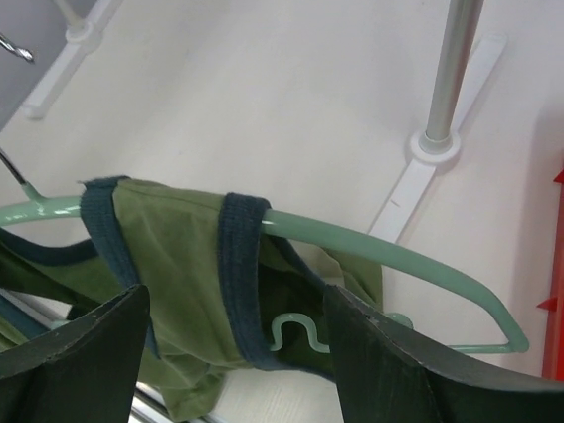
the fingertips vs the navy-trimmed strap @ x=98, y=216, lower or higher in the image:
lower
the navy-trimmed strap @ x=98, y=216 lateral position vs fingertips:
5.5 cm left
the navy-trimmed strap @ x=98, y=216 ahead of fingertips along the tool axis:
2.6 cm
